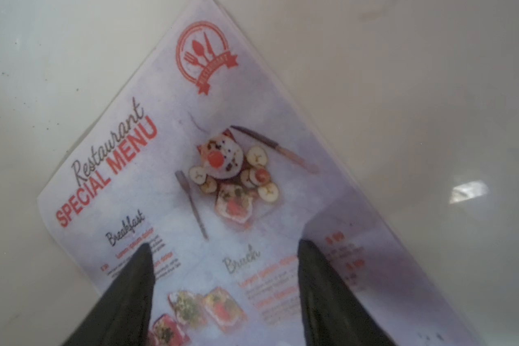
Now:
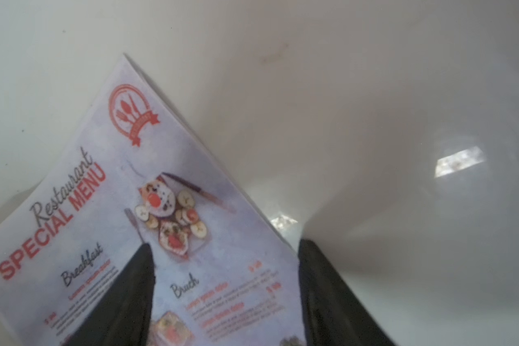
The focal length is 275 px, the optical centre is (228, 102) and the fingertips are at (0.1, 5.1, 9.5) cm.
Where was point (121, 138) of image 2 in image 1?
[185, 85]
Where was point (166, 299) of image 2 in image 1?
[217, 274]
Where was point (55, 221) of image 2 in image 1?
[92, 183]
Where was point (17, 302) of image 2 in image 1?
[76, 247]
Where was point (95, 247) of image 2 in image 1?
[136, 214]
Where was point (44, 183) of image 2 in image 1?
[86, 140]
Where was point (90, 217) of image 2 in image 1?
[131, 182]
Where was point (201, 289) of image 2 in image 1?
[261, 263]
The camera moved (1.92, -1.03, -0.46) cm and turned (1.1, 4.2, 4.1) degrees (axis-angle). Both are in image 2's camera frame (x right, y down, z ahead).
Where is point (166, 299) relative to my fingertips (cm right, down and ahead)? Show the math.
In image 1: (217, 274)
Lens distortion: small
Without the rotation = (217, 274) rotated by (-1.1, -4.2, -4.1) degrees = (209, 283)
Disparity in x = 209 - 166 = 43 px
Pixels from centre = 209 - 228 = -19 px
Depth = (focal length · move right - pixels from centre · move ahead) / disparity = (275 · 1.92 - (-19) · (-0.46)) / 43 = (528 - 8.74) / 43 = 519.26 / 43 = 12.1 cm
Right of the camera ≈ -2.7 cm
Down from the camera ≈ 8.1 cm
Offset = (right, down, depth) - fingertips = (-2.7, 8.1, 12.1) - (0.1, 5.1, 9.5) = (-2.8, 3.0, 2.6) cm
Between the fingers? no
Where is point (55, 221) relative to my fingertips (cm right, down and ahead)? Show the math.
In image 1: (92, 183)
Lens distortion: small
Without the rotation = (92, 183) rotated by (-1.1, -4.2, -4.1) degrees = (72, 203)
Disparity in y = 203 - 221 = -18 px
Pixels from centre = 203 - 102 = 101 px
Depth = (focal length · move down - pixels from centre · move ahead) / disparity = (275 · (-1.03) - 101 · (-0.46)) / (-18) = (-283.25 - (-46.46)) / (-18) = -236.79 / (-18) = 13.2 cm
Right of the camera ≈ -8.4 cm
Down from the camera ≈ 5.3 cm
Offset = (right, down, depth) - fingertips = (-8.4, 5.3, 13.2) - (0.1, 5.1, 9.5) = (-8.5, 0.2, 3.7) cm
Between the fingers? no
